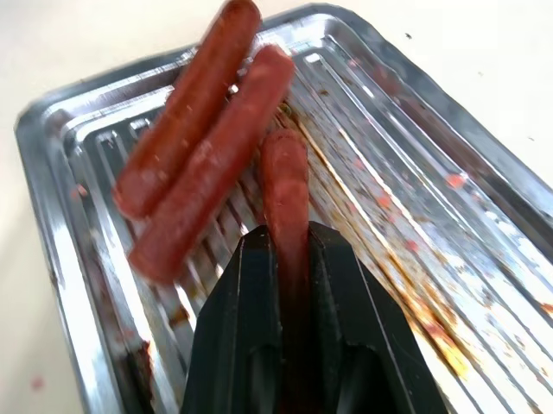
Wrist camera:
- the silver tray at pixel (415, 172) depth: 5 inches.
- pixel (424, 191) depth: 4 inches.
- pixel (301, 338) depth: 3 inches.
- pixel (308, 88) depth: 5 inches.
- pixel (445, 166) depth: 5 inches.
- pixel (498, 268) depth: 4 inches.
